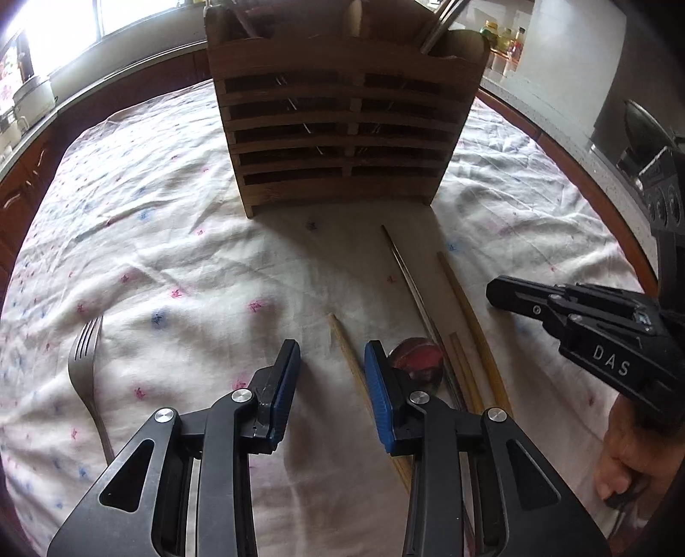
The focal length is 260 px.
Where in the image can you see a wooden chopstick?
(354,366)

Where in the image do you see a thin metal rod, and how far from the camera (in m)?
(407, 274), 0.153 m

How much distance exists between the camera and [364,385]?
0.119 m

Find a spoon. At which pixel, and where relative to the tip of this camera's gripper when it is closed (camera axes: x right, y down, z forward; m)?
(418, 358), offset (0.039, -0.001, -0.023)

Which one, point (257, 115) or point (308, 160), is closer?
point (257, 115)

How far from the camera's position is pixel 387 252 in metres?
0.162

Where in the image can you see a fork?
(88, 369)

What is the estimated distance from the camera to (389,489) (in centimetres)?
9.2

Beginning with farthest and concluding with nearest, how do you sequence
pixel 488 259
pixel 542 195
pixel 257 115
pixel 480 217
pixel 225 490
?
pixel 542 195, pixel 480 217, pixel 488 259, pixel 257 115, pixel 225 490

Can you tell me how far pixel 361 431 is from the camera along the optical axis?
0.352ft

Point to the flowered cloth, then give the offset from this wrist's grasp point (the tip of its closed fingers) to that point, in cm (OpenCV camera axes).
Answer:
(171, 240), offset (-10.7, -6.2, 2.5)

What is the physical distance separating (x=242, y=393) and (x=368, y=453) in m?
0.068

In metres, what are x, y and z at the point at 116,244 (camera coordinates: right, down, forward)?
(-0.163, -0.028, 0.153)

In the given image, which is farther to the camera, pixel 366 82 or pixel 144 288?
pixel 144 288

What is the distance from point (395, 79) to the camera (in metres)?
0.104

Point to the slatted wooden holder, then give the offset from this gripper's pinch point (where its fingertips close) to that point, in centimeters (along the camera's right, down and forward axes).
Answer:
[343, 129], offset (0.8, -11.9, -0.1)

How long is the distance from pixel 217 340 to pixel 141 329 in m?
0.051

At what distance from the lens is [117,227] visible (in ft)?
0.529

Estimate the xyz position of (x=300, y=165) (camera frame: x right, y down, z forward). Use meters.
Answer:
(-0.017, -0.068, 0.146)

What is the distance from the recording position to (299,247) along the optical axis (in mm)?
159

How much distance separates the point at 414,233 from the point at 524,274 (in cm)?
9.6

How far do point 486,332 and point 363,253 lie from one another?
90mm

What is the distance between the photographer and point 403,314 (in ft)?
0.459
